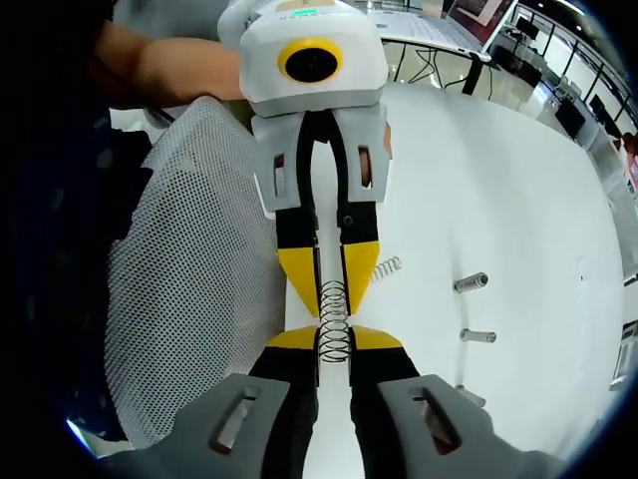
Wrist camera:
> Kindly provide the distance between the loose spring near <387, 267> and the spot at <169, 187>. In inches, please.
9.3 inches
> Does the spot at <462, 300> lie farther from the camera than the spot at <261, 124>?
yes
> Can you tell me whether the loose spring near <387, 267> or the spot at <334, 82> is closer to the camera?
the spot at <334, 82>
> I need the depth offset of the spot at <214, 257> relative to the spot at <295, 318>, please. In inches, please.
-1.3 inches
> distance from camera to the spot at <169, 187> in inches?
5.6 inches
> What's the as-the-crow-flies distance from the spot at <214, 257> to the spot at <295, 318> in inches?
4.3 inches
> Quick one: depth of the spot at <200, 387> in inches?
5.3 inches
